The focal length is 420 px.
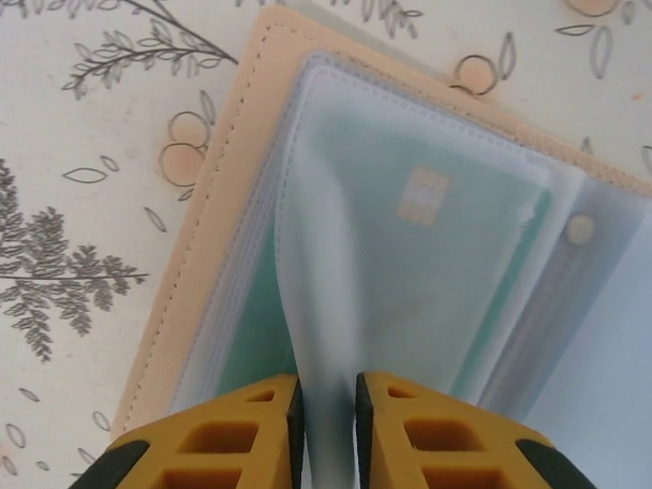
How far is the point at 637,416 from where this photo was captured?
0.098 m

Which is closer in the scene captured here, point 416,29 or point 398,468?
point 398,468

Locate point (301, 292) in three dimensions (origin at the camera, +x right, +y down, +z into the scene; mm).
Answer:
(-5, 10, 86)

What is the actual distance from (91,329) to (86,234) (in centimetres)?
2.3

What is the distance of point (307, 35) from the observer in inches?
3.49

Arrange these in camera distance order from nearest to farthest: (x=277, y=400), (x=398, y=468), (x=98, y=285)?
(x=398, y=468) < (x=277, y=400) < (x=98, y=285)

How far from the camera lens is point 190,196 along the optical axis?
9.5 centimetres

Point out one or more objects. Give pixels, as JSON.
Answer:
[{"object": "clear sleeve", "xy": [338, 251]}]

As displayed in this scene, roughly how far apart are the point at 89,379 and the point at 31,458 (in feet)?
0.090

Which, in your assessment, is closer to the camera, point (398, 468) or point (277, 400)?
point (398, 468)

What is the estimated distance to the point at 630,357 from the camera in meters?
0.095

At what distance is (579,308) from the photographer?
0.306 ft

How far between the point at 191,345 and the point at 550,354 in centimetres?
8.2

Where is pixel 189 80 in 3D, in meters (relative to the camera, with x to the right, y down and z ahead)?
(-0.030, -0.035, 0.091)

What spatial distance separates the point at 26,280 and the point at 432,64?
105mm

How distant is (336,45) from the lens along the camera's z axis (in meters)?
0.089

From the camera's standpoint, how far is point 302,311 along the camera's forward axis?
87 millimetres

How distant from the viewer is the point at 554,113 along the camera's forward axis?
9.3 centimetres
